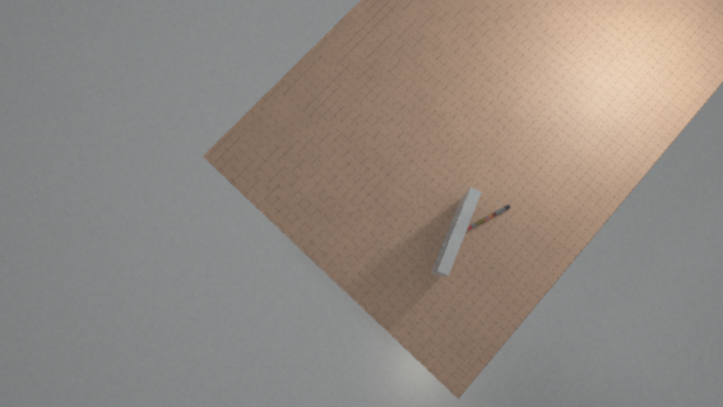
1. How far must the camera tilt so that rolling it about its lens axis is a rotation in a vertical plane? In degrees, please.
81 degrees
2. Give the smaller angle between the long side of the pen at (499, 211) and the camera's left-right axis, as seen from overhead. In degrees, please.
28 degrees
